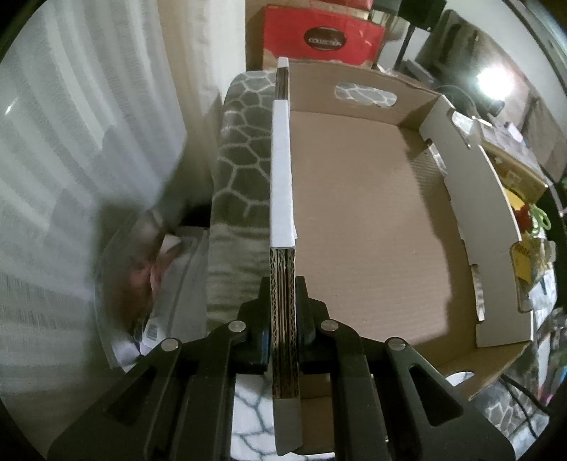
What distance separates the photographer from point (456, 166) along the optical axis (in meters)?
0.164

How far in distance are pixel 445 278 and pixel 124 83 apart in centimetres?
40.7

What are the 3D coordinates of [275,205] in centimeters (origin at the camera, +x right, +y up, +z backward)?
(-0.4, 1.3, -9.1)

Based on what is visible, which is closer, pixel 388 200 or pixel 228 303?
pixel 228 303

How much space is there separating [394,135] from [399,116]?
2.6 centimetres

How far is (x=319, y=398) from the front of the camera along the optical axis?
10.6 centimetres

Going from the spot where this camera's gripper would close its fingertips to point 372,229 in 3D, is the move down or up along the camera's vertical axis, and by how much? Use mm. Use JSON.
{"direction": "up", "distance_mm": 39}

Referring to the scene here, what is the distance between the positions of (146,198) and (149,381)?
0.368m

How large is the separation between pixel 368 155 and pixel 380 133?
0.149 ft

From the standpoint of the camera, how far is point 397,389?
0.046 metres

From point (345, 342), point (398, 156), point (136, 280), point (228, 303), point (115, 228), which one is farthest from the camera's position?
point (136, 280)

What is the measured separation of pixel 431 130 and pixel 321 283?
0.215 metres

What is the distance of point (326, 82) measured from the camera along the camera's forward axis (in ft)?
0.568

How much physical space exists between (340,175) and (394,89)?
4.87 inches

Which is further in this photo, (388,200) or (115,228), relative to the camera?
(115,228)

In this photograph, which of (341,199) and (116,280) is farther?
(116,280)

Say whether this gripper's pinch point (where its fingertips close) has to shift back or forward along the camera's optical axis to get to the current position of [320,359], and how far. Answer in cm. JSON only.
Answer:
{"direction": "back", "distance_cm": 6.6}

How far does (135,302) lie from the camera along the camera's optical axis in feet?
1.100

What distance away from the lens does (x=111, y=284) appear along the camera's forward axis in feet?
0.931

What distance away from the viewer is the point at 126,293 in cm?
31.8

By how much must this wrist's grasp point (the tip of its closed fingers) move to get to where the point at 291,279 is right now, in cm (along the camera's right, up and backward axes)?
(0.3, 1.7, 4.5)

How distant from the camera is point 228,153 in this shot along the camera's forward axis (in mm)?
176

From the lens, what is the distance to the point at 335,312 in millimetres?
131

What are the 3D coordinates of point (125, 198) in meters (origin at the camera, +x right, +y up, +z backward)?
(-0.260, 0.059, -0.287)

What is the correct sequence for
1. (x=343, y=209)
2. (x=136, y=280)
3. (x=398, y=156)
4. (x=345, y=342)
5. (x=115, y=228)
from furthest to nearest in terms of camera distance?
(x=136, y=280)
(x=115, y=228)
(x=398, y=156)
(x=343, y=209)
(x=345, y=342)

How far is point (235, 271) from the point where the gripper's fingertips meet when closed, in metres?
0.035

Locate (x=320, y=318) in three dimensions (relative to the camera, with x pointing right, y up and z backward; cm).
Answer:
(1.4, -3.3, -8.1)
